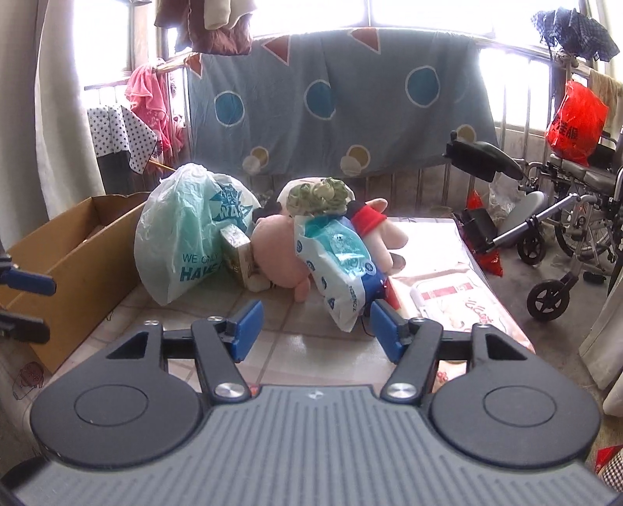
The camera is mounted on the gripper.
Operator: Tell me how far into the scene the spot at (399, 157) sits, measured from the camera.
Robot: about 145.5 cm
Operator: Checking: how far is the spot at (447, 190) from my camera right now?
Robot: about 154.3 cm
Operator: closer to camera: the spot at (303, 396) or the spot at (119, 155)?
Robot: the spot at (303, 396)
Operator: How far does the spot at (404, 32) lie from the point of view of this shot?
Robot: about 115.0 cm
